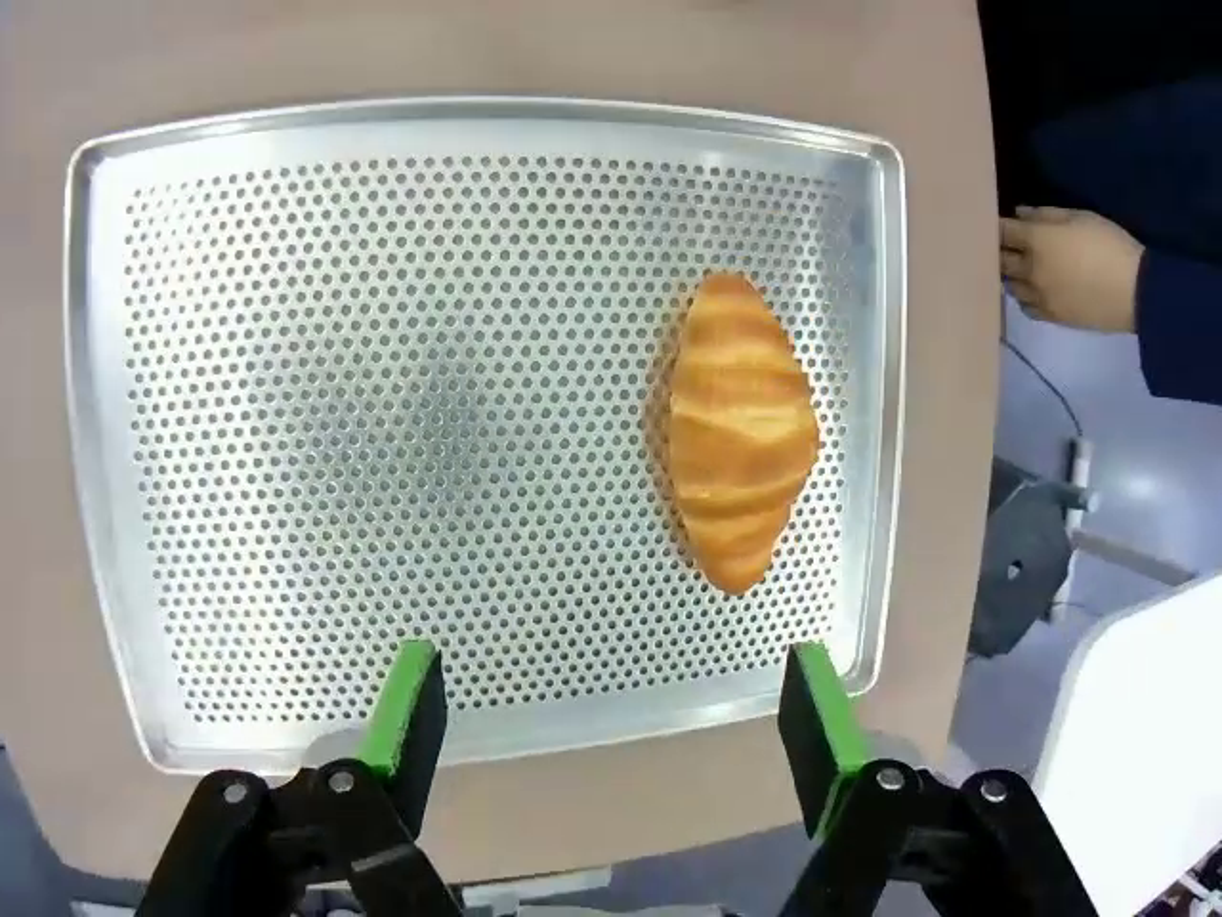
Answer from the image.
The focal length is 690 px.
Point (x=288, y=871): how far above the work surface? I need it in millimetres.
224
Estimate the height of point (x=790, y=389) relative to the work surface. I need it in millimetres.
45
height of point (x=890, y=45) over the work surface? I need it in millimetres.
0
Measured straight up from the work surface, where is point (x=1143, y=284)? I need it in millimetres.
21
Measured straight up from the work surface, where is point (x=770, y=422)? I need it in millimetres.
50
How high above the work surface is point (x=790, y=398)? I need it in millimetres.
47
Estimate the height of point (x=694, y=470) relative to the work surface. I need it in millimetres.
34
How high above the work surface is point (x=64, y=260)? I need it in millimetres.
0
